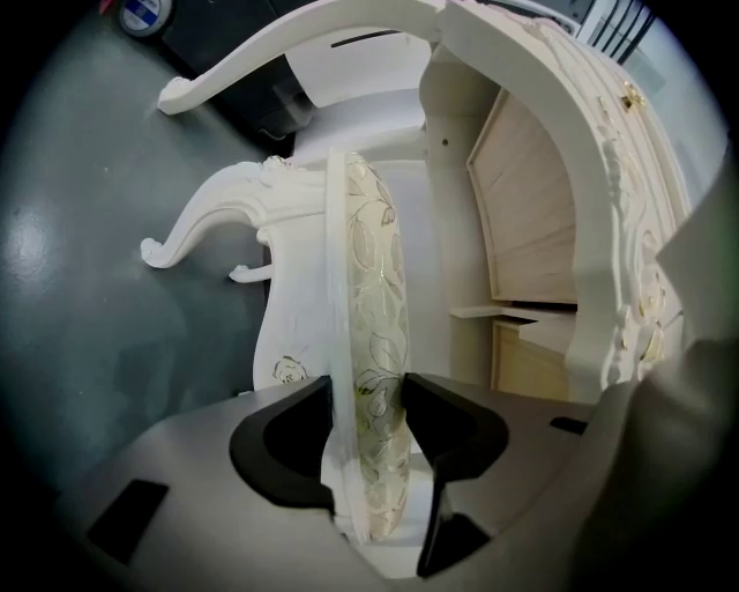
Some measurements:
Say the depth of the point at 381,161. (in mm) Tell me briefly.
In this image, the depth of the point at 381,161 is roughly 426 mm.

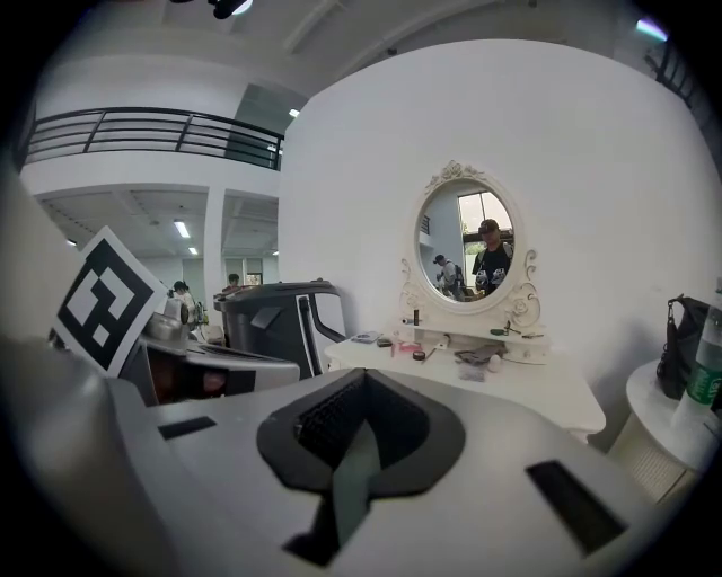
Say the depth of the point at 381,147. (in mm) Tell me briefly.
In this image, the depth of the point at 381,147 is roughly 923 mm.

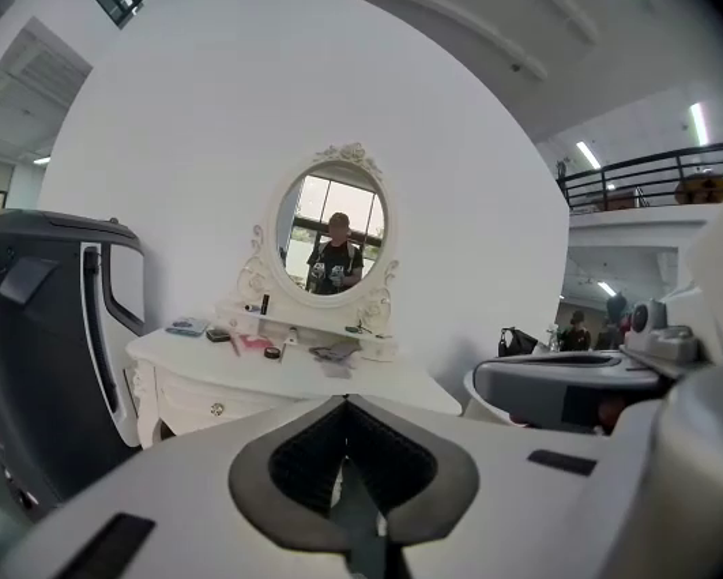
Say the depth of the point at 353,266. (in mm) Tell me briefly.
In this image, the depth of the point at 353,266 is roughly 873 mm.

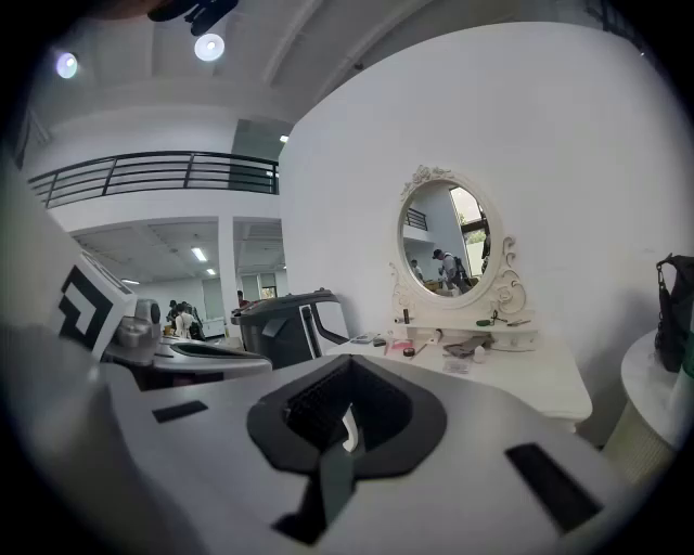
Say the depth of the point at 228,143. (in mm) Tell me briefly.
In this image, the depth of the point at 228,143 is roughly 2288 mm.

